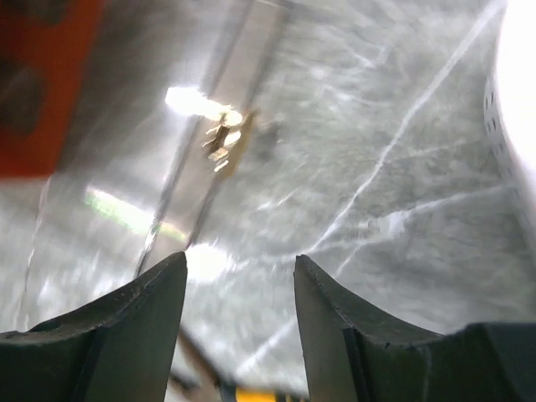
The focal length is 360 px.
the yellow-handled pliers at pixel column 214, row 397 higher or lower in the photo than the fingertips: lower
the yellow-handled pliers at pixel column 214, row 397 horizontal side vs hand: left
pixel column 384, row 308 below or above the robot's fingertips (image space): below
